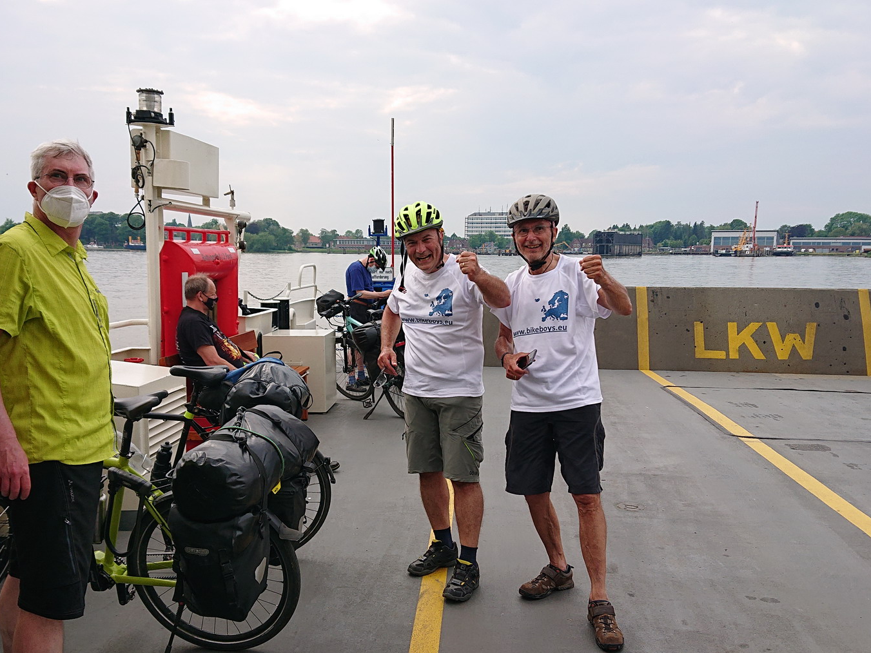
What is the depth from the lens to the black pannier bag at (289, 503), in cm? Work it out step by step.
Edges: (303, 471), (295, 529)
Real span across the line of sight ≈ 24.5 cm
Span in pixels = √((303 − 295)² + (529 − 471)²) = 59 px
Focal length ≈ 800 px
Distance from the camera = focal length × real span / span in pixels = 800 × 24.5 / 59 = 332.2 cm
